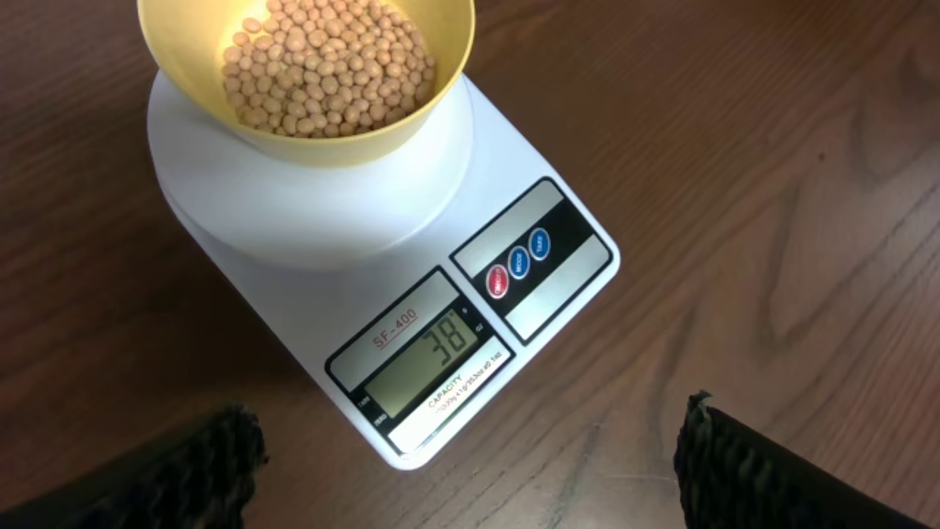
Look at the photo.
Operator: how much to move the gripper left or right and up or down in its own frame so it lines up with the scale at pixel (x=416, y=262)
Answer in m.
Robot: 0.026 left; 0.022 down
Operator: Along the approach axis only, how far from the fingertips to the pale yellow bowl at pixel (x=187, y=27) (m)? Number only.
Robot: 0.132
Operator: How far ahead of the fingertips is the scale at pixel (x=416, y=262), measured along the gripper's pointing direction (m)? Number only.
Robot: 0.125
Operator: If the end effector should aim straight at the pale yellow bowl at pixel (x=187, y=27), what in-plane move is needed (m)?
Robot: 0.110 left; 0.075 up
